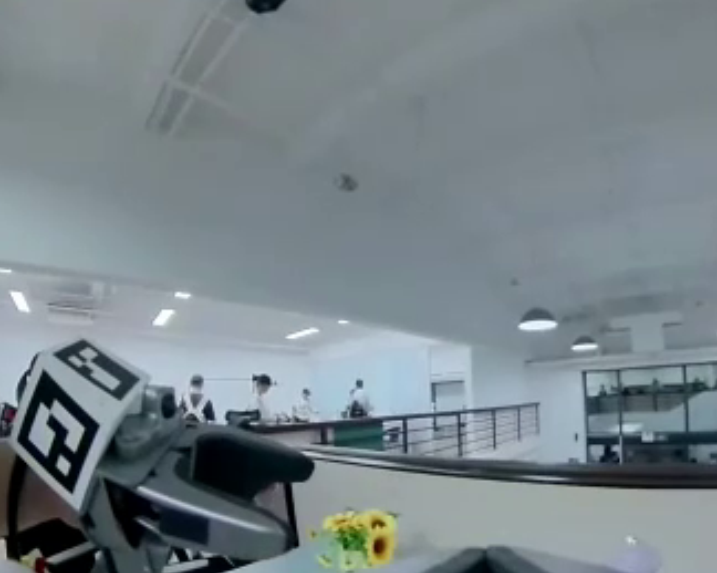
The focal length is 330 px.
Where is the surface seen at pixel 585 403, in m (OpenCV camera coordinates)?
(4.546, 2.285, 5.427)

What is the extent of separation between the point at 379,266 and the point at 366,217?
2.128 feet

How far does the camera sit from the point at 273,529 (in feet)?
0.539

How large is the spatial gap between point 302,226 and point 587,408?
20.441ft

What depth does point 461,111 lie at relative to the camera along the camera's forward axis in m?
2.833

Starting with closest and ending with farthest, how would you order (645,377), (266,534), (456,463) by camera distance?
(266,534) → (456,463) → (645,377)

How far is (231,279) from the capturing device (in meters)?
3.610

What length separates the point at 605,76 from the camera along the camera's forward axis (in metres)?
2.079

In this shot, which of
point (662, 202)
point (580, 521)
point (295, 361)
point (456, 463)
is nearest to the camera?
point (580, 521)

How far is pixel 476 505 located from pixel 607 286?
6023 millimetres

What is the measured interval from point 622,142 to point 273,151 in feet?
11.126

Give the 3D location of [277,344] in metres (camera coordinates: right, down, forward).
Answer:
(-1.903, 1.273, 8.110)

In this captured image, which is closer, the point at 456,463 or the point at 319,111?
the point at 456,463

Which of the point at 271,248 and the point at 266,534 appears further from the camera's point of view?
the point at 271,248

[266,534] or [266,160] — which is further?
[266,160]

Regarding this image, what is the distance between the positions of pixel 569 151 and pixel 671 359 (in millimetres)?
5200

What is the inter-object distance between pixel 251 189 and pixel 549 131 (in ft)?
9.801

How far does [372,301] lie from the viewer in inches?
180.73

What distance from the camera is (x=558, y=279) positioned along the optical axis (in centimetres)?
518.3

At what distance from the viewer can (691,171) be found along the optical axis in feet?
8.062

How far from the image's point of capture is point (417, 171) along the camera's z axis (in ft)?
11.923

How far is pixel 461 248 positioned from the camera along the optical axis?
194.04 inches

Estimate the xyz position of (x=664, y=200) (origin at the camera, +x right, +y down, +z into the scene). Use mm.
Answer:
(3443, -1307, 2944)
